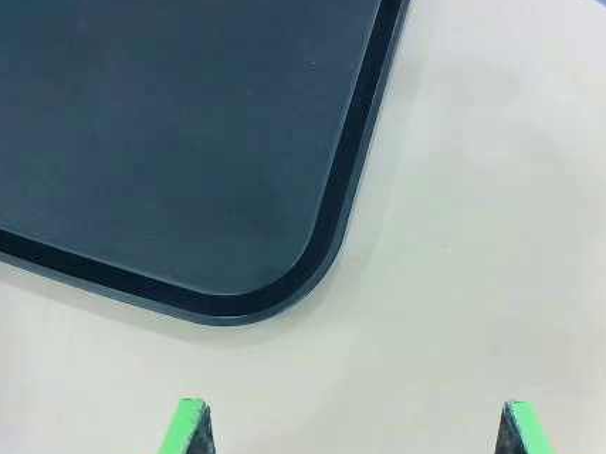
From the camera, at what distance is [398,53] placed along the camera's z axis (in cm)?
28.0

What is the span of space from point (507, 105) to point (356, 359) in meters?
0.174

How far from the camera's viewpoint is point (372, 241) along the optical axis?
270 mm

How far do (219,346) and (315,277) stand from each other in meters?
0.062

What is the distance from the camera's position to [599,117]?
29.5 centimetres

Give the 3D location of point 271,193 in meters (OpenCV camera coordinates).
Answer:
(-0.016, -0.017, 0.262)

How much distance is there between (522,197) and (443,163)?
0.055m

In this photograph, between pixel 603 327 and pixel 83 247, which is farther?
pixel 603 327

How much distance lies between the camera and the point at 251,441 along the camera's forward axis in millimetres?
254

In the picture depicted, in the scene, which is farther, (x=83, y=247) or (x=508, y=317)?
(x=508, y=317)

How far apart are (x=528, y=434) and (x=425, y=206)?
18.2 centimetres

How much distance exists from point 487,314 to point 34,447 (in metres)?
0.269

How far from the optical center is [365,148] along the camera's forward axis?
25.9cm

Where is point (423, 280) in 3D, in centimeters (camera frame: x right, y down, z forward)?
(6.5, 2.9, 27.2)

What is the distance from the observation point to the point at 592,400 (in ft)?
0.921

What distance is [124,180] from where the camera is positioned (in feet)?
0.831

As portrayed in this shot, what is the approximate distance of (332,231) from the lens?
9.96 inches

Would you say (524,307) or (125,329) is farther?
(524,307)

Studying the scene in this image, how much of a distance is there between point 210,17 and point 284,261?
0.140 m

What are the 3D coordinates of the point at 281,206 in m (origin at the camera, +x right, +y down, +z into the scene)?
(-0.011, -0.011, 0.262)

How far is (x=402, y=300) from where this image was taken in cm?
27.0
